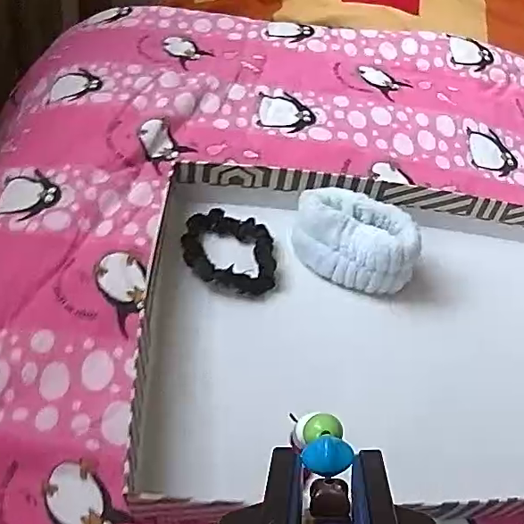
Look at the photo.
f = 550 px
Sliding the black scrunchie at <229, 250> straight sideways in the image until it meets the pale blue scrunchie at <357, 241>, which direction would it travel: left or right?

right

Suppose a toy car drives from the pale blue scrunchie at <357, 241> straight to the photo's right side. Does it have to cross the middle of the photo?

no

